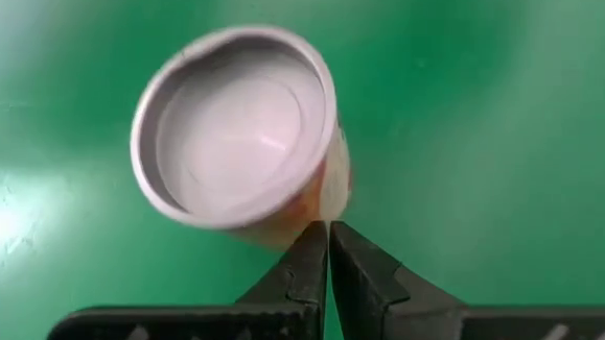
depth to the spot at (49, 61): 20.9 cm.
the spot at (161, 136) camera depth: 10.8 cm.
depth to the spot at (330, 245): 9.3 cm.
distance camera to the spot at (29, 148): 18.8 cm.
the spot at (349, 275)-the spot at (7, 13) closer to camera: The spot at (349, 275).
